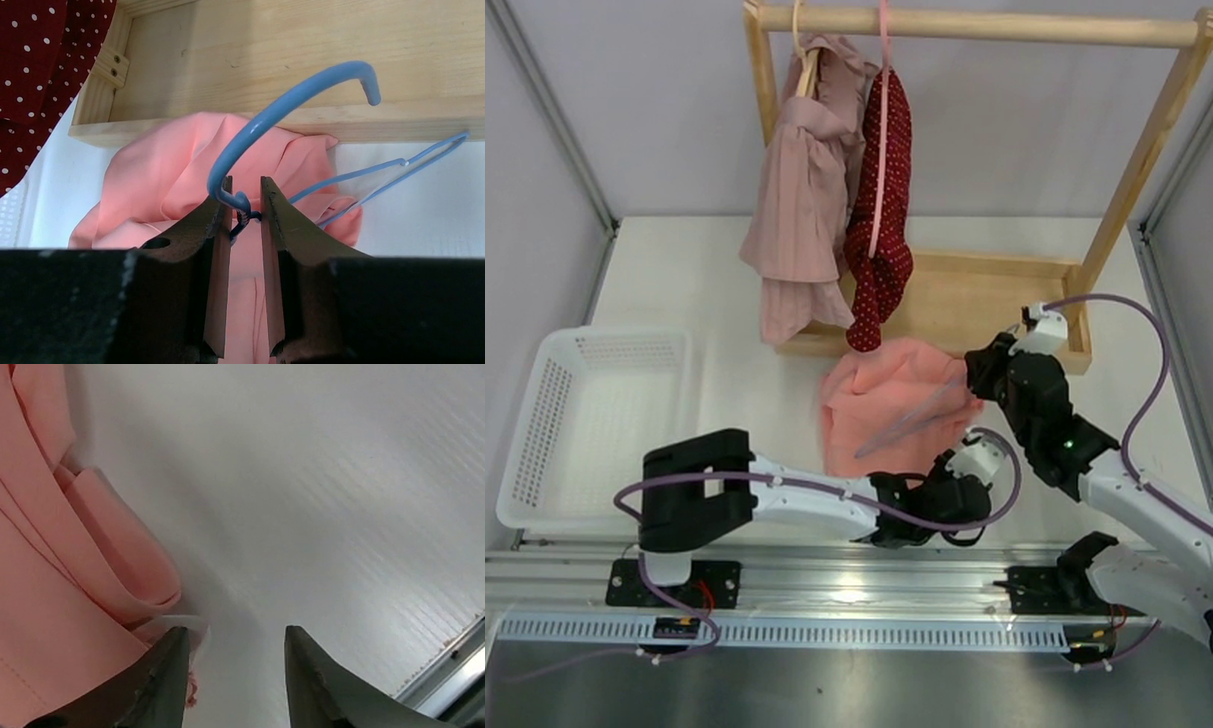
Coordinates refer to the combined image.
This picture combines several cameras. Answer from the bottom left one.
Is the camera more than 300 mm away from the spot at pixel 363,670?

no

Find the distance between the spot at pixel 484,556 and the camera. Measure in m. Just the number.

0.183

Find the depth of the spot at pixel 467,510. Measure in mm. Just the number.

184

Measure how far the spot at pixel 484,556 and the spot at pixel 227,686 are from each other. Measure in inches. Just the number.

4.5

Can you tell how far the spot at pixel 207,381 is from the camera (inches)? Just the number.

7.4

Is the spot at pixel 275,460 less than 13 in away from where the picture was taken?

yes

